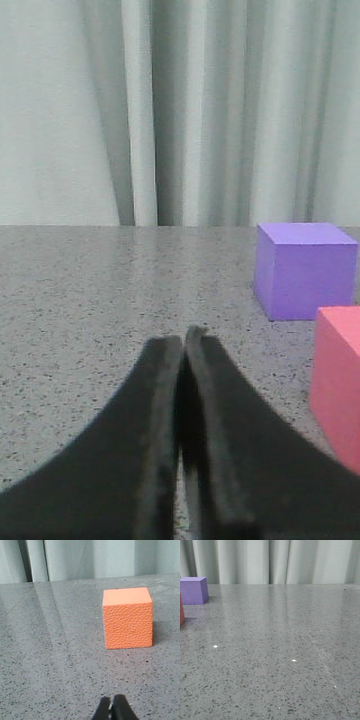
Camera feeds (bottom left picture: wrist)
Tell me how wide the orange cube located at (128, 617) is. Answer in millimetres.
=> around 59 mm
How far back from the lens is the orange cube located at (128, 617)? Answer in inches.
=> around 11.0 in
